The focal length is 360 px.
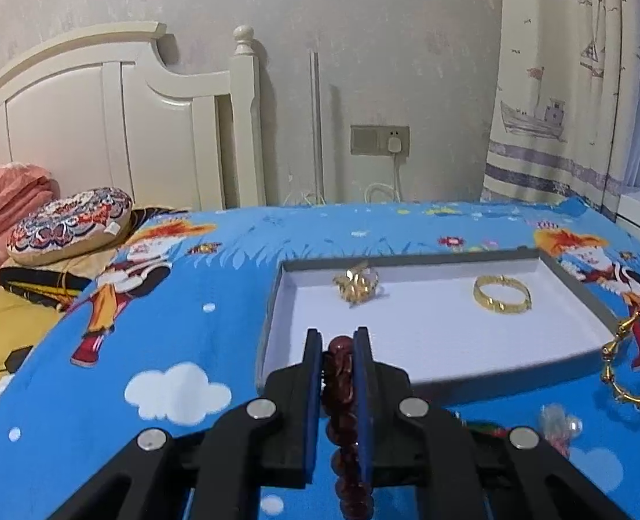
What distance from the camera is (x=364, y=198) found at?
42.41 inches

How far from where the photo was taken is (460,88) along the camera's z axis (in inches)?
36.30

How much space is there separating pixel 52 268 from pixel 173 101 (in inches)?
23.20

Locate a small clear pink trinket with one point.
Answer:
[560,428]

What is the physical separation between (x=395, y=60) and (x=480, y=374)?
3.148ft

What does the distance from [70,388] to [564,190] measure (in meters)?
0.935

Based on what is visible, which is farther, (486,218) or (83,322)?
(486,218)

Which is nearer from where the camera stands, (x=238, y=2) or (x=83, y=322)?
(x=83, y=322)

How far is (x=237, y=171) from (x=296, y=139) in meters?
0.195

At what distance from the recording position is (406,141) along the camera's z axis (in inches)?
39.43

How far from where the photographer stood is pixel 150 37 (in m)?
0.825

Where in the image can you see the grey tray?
[276,312]

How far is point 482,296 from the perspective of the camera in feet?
1.026

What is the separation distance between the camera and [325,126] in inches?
39.07

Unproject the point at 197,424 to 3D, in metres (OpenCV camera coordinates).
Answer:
(-0.082, 0.109, 0.210)

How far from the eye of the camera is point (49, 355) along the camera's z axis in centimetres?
26.1

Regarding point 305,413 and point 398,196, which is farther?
point 398,196

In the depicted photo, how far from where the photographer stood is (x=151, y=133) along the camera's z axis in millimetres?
965

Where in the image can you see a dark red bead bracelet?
[343, 428]

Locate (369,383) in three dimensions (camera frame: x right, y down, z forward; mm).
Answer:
(12, 31, 86)

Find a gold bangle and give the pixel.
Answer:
(502, 293)
